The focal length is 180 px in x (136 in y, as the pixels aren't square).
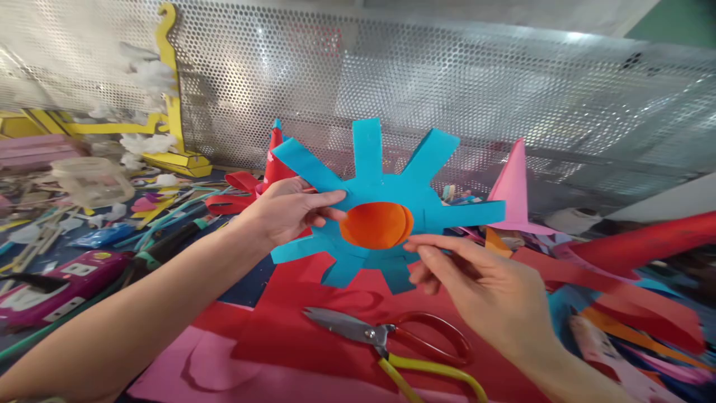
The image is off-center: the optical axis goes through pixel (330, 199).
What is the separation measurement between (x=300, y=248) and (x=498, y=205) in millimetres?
249

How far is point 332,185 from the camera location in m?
0.206

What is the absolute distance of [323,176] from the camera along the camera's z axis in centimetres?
20.0

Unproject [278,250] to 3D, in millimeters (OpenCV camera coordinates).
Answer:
(-71, 91, 239)

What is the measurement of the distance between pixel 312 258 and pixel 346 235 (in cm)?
11.2

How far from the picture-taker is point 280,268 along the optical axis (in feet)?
0.963

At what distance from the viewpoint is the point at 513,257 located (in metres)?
0.354

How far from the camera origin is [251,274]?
0.928 feet

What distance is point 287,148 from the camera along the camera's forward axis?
18.0 centimetres

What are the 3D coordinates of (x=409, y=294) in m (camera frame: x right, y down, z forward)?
(0.125, 0.200, 0.281)

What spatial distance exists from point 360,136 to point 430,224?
153mm

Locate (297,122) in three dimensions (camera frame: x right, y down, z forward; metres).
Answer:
(-0.092, -0.279, 0.480)

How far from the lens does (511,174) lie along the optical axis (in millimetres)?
423

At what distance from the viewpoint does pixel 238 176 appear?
0.471 m

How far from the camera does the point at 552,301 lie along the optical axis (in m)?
0.294
